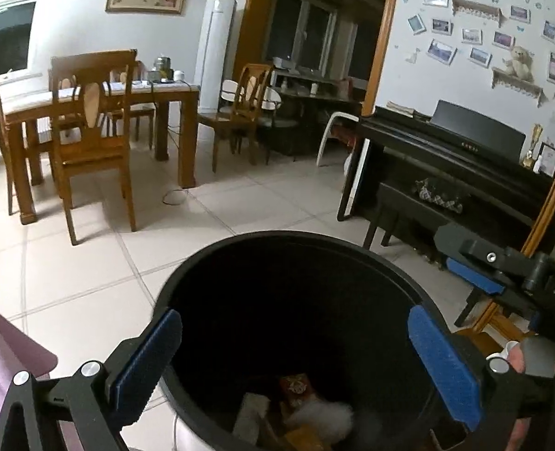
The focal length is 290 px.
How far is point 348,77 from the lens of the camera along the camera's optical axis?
4381mm

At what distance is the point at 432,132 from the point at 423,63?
746 millimetres

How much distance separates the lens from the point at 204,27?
2760 millimetres

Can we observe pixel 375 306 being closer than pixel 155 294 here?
Yes

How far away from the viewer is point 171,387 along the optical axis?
0.521 feet

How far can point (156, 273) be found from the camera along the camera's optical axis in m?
1.29

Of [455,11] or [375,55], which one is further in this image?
[375,55]

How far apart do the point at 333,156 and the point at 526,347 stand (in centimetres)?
352.9

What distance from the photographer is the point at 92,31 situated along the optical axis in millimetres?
2132

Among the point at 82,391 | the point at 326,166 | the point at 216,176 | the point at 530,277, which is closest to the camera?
the point at 82,391

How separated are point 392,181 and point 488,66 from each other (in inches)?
43.69

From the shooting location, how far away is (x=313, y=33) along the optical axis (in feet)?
12.87

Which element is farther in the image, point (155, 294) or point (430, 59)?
point (430, 59)

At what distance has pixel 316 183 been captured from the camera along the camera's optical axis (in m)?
2.64

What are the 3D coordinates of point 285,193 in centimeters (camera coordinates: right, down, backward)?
(6.7, -26.0, -232.1)

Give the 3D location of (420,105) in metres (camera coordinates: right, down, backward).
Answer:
(1.024, -0.883, -1.768)

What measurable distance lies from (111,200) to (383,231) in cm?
197.3

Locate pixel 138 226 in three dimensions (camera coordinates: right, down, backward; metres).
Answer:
(-0.846, 0.003, -1.604)

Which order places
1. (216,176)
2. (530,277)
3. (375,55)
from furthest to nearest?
1. (216,176)
2. (375,55)
3. (530,277)

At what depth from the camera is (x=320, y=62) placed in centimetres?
430.5

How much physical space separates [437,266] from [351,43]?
13.570 feet

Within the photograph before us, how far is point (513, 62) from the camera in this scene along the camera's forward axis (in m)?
1.12

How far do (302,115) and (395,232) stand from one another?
6.097ft
